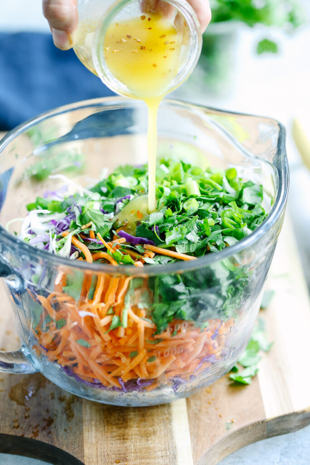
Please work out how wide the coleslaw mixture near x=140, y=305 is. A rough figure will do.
0.18 m
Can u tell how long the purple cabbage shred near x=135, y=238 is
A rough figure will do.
0.03 m
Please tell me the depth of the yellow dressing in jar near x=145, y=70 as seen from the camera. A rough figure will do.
0.54 m
